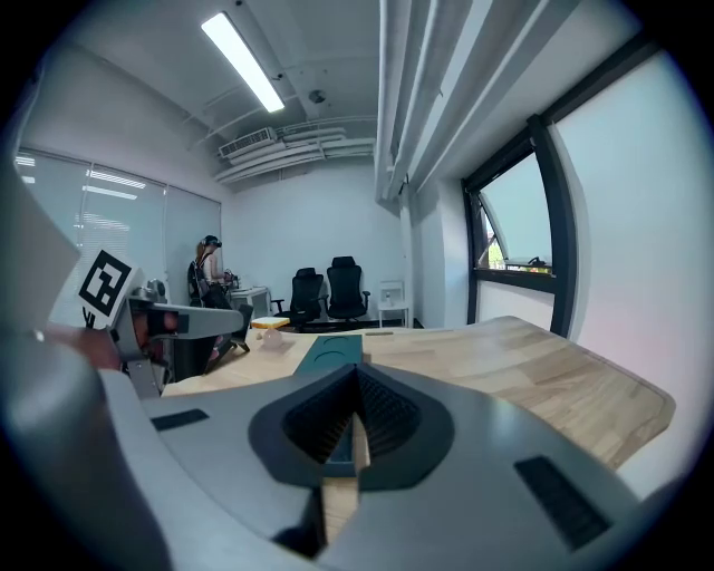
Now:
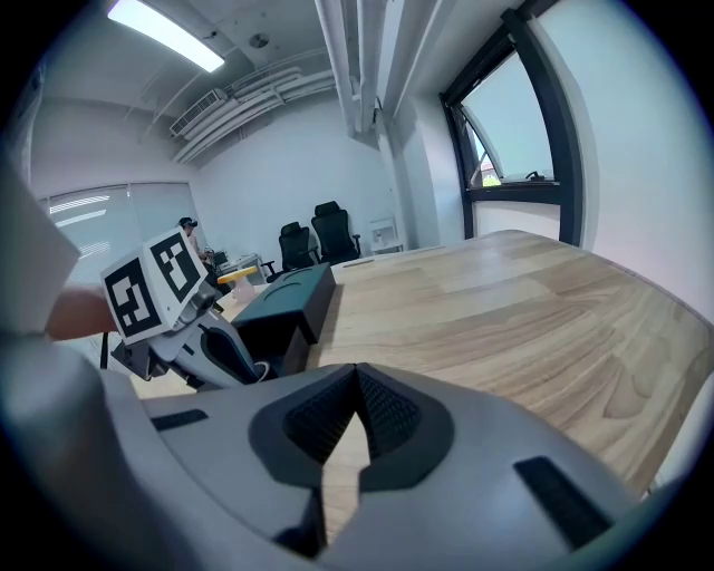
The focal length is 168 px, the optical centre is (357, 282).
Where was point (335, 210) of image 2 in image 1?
[350, 264]
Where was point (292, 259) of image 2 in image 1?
[301, 302]
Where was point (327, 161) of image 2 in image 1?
[352, 219]
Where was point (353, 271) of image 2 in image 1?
[375, 342]
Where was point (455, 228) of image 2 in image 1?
[460, 303]
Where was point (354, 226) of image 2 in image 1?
[365, 283]
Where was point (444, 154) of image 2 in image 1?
[458, 234]
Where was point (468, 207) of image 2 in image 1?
[473, 285]
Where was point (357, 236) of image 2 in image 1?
[367, 293]
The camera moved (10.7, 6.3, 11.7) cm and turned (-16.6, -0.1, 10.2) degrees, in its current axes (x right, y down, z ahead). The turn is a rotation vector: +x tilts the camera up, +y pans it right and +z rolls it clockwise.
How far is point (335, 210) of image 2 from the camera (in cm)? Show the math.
Match in image 1: (350, 264)
Lens distortion: small
With the camera's turn undone = (350, 264) rotated by (16.6, 0.1, -10.2) degrees = (342, 214)
Shift in x = 342 - 335 = 7 px, too small to triangulate
Estimated depth: about 225.0 cm
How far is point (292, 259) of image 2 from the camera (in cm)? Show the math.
Match in image 1: (301, 302)
Lens distortion: small
With the camera's turn undone = (301, 302) rotated by (16.6, 0.1, -10.2) degrees = (301, 263)
Shift in x = 301 - 292 = 9 px, too small to triangulate
Estimated depth: about 232.4 cm
